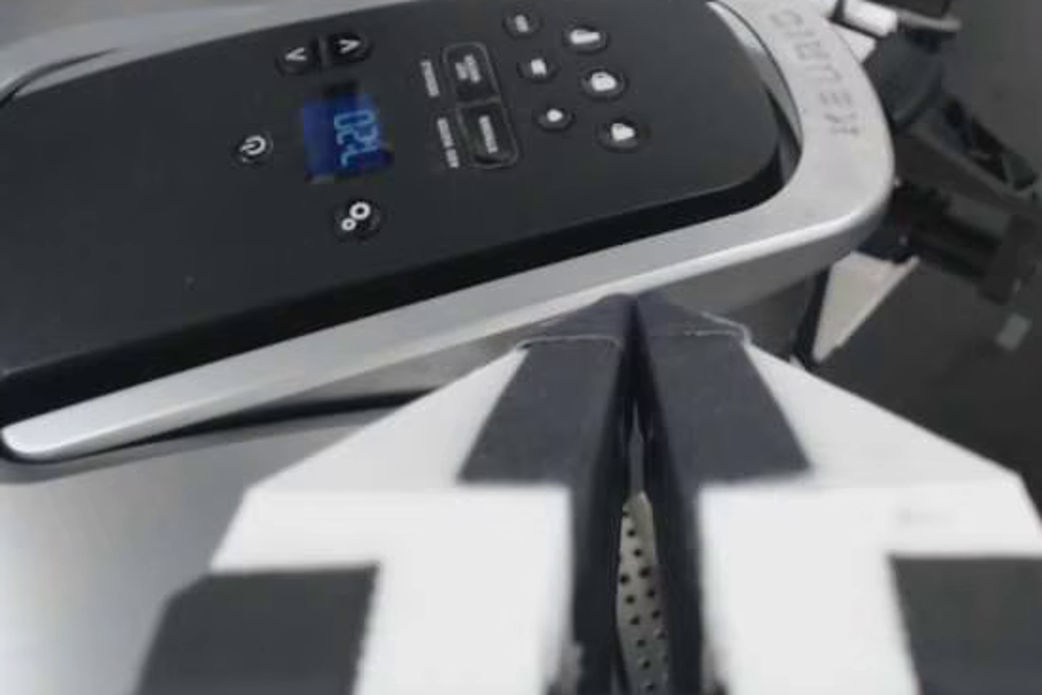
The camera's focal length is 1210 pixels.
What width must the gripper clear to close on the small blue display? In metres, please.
0.017 m
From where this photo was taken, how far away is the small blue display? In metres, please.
0.264 m
